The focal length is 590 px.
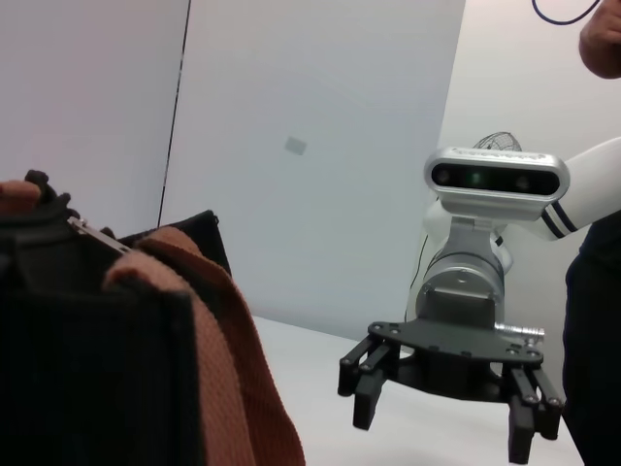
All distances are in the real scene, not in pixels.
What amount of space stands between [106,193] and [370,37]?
1.391ft

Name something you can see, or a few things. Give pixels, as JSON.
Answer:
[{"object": "bag", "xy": [86, 369]}]

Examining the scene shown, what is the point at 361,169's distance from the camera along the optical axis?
2.837 feet

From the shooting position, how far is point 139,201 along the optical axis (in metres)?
0.889

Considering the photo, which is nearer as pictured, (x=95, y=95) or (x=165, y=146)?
(x=95, y=95)

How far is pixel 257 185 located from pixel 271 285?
157 millimetres

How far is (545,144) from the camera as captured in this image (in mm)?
1849

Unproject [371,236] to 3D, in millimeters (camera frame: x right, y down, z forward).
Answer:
(99, 1, 874)

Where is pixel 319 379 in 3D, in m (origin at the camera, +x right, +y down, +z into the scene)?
(0.018, 0.165, 0.681)

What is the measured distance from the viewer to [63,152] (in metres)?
0.692

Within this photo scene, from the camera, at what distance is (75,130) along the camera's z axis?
0.707 metres

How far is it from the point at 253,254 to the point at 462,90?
1224mm

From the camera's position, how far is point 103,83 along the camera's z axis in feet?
2.447

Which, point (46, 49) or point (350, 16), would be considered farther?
point (350, 16)

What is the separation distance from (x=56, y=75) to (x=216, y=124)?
289mm

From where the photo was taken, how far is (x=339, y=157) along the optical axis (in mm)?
871

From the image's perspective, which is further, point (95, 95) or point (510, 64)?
point (510, 64)

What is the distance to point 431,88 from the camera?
2.712ft
